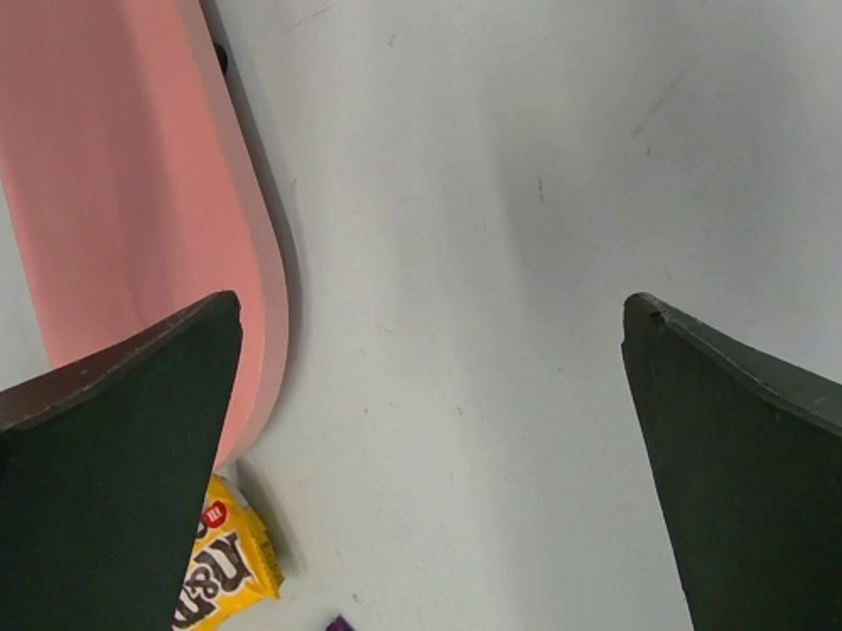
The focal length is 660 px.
the on-screen vertical direction for getting the yellow bag @ <233, 572> to the pink board @ <140, 218> is up
Horizontally, the gripper falls on this side of the yellow bag @ <233, 572> in the photo: right
Relative to the gripper, the pink board @ <140, 218> is on the left.
